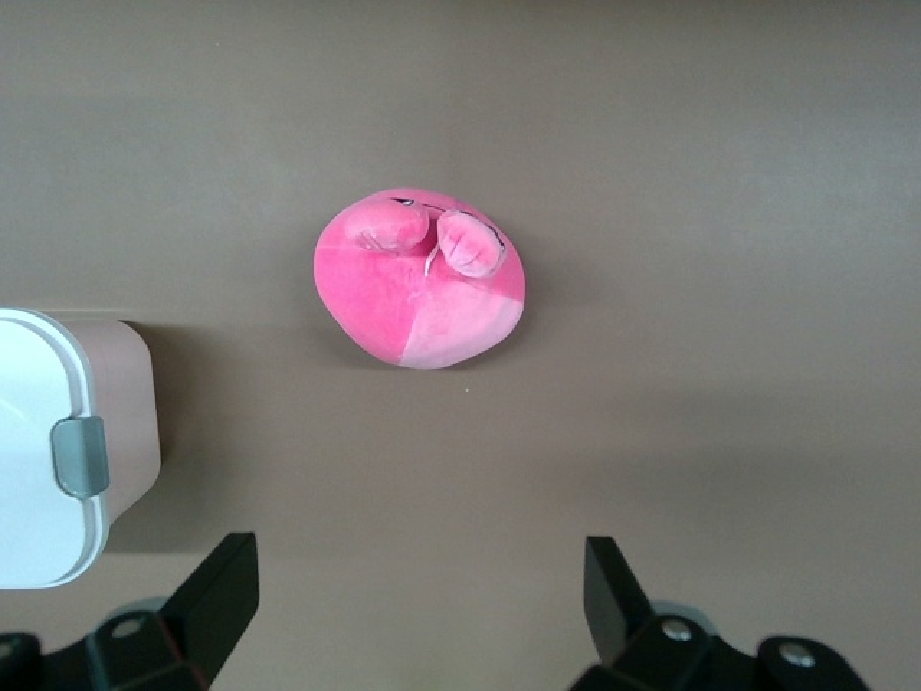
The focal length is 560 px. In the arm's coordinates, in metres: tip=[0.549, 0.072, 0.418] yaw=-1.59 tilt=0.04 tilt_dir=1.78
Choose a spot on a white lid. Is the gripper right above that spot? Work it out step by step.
White lid: at (52, 439)
Spot straight below the gripper: (463, 355)
Gap right in the picture ≈ -0.323 m
Gap up in the picture ≈ -0.045 m
Picture right, in the arm's axes = (cos(yaw), sin(yaw)) = (cos(-1.59), sin(-1.59)) = (-0.019, -1.000)
Picture up, in the arm's axes = (-sin(yaw), cos(yaw)) = (1.000, -0.019)
Move = gap right · picture right + gap up · picture up = -0.323 · (-0.019, -1.000) + (-0.045) · (1.000, -0.019) = (-0.039, 0.324) m
New position = tip + move = (0.549, 0.072) + (-0.039, 0.324) = (0.510, 0.396) m
Distance to move = √((-0.039)² + 0.324²) = 0.326 m
Lined up (within 0.02 m)? 0.326 ≥ 0.02, so no
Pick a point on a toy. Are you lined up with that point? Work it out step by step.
Toy: at (418, 274)
Spot straight below the gripper: (463, 355)
Gap right in the picture ≈ -0.031 m
Gap up in the picture ≈ 0.082 m
Picture right, in the arm's axes = (cos(yaw), sin(yaw)) = (cos(-1.59), sin(-1.59)) = (-0.019, -1.000)
Picture up, in the arm's axes = (-sin(yaw), cos(yaw)) = (1.000, -0.019)
Move = gap right · picture right + gap up · picture up = -0.031 · (-0.019, -1.000) + 0.082 · (1.000, -0.019) = (0.083, 0.029) m
New position = tip + move = (0.549, 0.072) + (0.083, 0.029) = (0.632, 0.101) m
Distance to move = √(0.083² + 0.029²) = 0.088 m
Lined up (within 0.02 m)? 0.088 ≥ 0.02, so no
